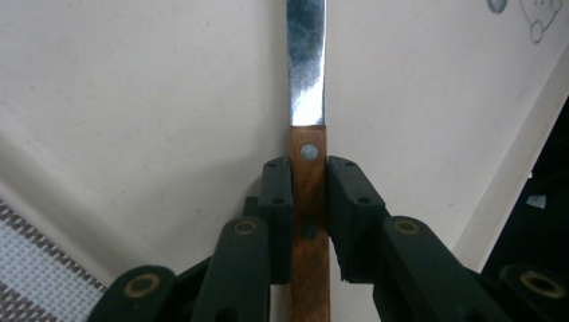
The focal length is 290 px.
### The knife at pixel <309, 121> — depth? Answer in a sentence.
Along the camera's viewing axis, the knife at pixel <309, 121> is 9.4 cm out.

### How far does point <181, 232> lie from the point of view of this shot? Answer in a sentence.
Point <181, 232> is at a depth of 10.0 cm.

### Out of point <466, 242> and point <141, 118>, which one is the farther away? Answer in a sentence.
Of point <466, 242> and point <141, 118>, the one sitting further away is point <466, 242>.

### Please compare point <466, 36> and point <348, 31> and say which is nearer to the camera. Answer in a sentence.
Of point <466, 36> and point <348, 31>, nearest the camera position is point <348, 31>.

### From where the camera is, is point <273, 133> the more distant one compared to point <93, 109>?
Yes

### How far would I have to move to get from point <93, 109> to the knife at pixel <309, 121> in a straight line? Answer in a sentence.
From point <93, 109> to the knife at pixel <309, 121> it is 6.8 cm.

